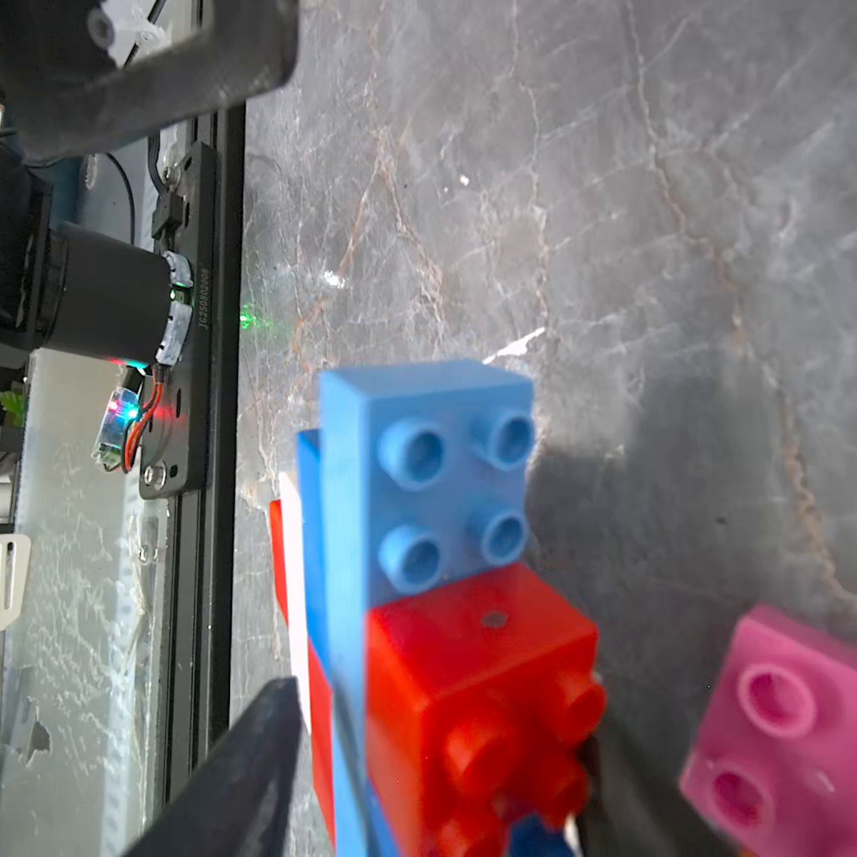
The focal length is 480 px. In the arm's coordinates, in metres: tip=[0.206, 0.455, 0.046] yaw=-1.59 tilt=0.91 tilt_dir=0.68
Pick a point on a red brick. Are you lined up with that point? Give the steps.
Red brick: pixel (484, 690)
Going straight down, the gripper lands at: (429, 701)
Error right in the picture ≈ 0.026 m
Error up in the picture ≈ 0.011 m
Picture right, in the arm's axes = (cos(yaw), sin(yaw)) = (cos(-1.59), sin(-1.59)) = (-0.019, -1.000)
Picture up, in the arm's axes = (-sin(yaw), cos(yaw)) = (1.000, -0.019)
Move = error right · picture right + error up · picture up = 0.026 · (-0.019, -1.000) + 0.011 · (1.000, -0.019) = (0.011, -0.026) m
New position = tip + move = (0.206, 0.455) + (0.011, -0.026) = (0.217, 0.429) m
Distance to move = √(0.011² + (-0.026)²) = 0.028 m
Lined up (within 0.02 m)? 0.028 ≥ 0.02, so no
